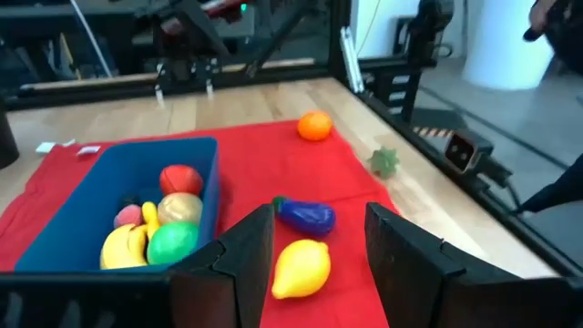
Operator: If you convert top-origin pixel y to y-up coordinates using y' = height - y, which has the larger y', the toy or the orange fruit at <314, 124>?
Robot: the orange fruit
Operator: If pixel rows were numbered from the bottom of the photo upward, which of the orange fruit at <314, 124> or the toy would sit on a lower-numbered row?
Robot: the toy
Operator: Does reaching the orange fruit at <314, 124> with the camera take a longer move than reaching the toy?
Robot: yes
